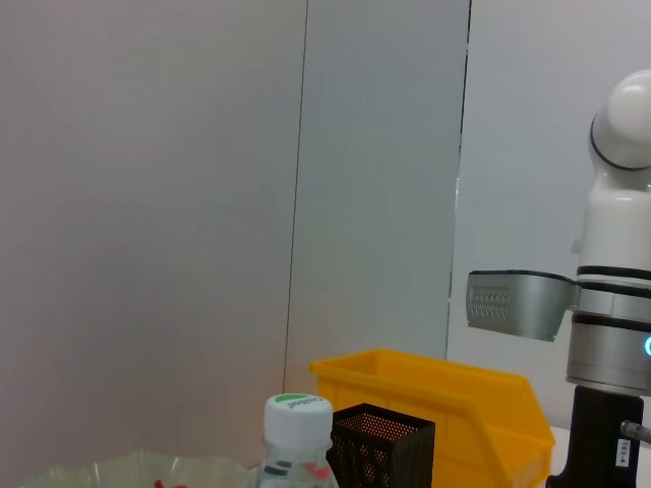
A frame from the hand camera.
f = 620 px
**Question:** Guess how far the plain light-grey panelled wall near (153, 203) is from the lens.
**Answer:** Approx. 0.553 metres

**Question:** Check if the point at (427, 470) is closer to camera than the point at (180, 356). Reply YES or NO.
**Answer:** YES

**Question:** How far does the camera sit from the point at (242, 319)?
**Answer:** Approx. 0.652 metres

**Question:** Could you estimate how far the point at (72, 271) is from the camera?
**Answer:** Approx. 0.497 metres

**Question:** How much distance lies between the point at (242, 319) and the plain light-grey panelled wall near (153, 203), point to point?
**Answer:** Approx. 0.166 metres

